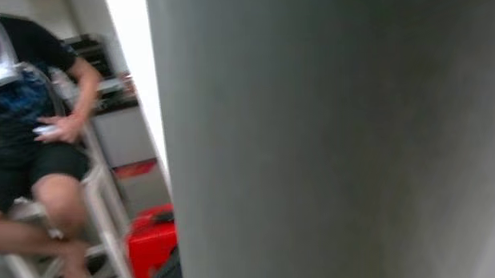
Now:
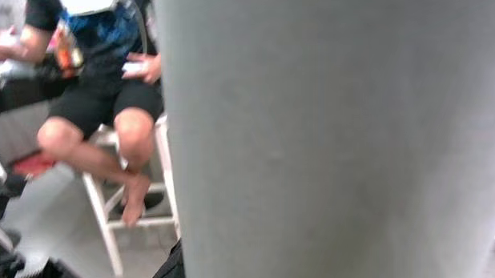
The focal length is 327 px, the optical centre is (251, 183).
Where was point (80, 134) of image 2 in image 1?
out of view
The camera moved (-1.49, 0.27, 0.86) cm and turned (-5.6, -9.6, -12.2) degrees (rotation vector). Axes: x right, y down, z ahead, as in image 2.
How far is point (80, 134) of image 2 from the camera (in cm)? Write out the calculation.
Same point in image 1: out of view, so can't triangulate
Estimated depth ≈ 102.6 cm
